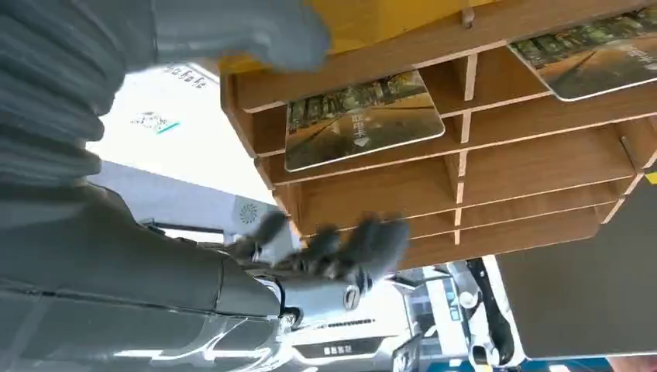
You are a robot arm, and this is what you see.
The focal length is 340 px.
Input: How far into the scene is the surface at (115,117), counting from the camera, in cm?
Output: about 20.6 cm
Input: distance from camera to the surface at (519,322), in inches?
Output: about 11.3 in
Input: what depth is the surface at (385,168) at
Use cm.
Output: about 22.8 cm
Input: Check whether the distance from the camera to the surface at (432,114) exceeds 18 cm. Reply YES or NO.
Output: NO
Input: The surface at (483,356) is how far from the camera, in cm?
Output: about 168.1 cm
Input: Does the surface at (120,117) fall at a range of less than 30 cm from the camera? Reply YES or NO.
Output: YES
